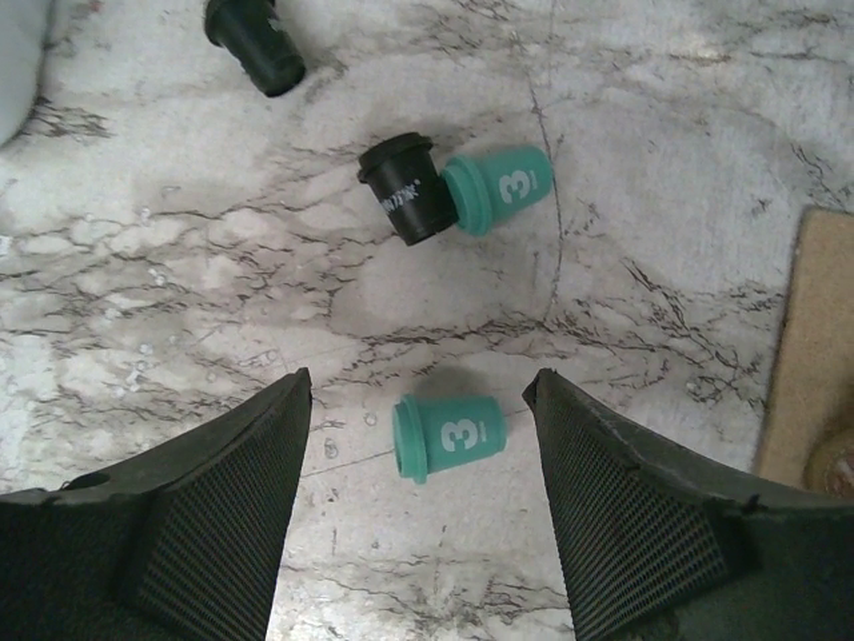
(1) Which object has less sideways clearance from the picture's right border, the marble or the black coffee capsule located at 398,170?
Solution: the black coffee capsule
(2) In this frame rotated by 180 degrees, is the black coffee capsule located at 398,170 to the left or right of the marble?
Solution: left
